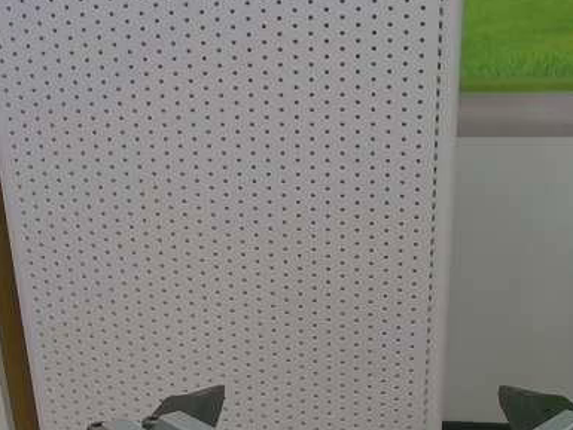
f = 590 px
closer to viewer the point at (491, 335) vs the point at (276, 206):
the point at (276, 206)
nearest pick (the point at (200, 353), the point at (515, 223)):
the point at (200, 353)
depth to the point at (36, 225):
0.75 m
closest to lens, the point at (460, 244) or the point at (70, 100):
the point at (70, 100)
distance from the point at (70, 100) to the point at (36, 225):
0.16 m
